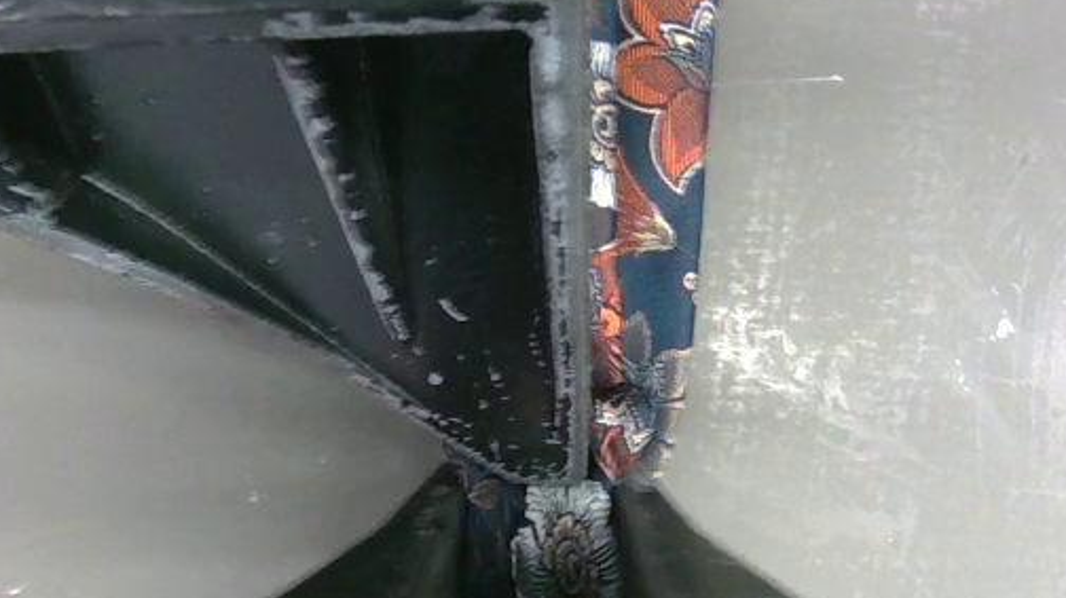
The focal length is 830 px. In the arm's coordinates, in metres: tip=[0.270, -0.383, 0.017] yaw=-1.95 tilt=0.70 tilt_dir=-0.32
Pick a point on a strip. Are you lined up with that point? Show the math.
Strip: at (652, 102)
Going straight down, the gripper lands at: (540, 483)
Offset right in the picture ≈ 0.018 m
Offset up in the picture ≈ 0.064 m
Picture right, in the arm's axes = (cos(yaw), sin(yaw)) = (cos(-1.95), sin(-1.95)) = (-0.370, -0.929)
Picture up, in the arm's axes = (-sin(yaw), cos(yaw)) = (0.929, -0.370)
Move = offset right × picture right + offset up × picture up = 0.018 × (-0.370, -0.929) + 0.064 × (0.929, -0.370) = (0.053, -0.040) m
Goal = tip + move = (0.270, -0.383) + (0.053, -0.040) = (0.323, -0.423) m
Length of the move = √(0.053² + (-0.040)²) = 0.066 m
Lined up (within 0.02 m)? 0.066 ≥ 0.02, so no
